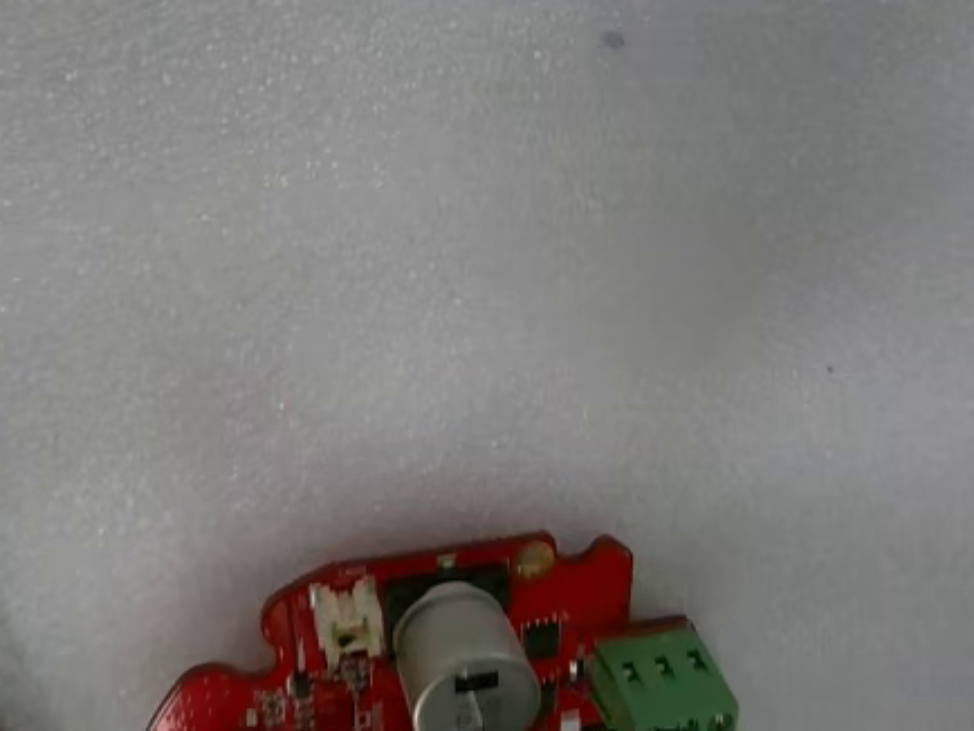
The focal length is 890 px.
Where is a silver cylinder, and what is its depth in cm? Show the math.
Position in the image: (458, 669)
Endpoints: (404, 688), (521, 647)
Size in pixels = √((521 - 404)² + (688 - 647)²) = 124 px
Physical size ≈ 1.5 cm
Distance = focal length × physical size / size in pixels = 890 × 1.5 / 124 = 10.8 cm
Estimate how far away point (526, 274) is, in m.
0.11
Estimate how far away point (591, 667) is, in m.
0.13
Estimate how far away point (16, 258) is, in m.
0.11
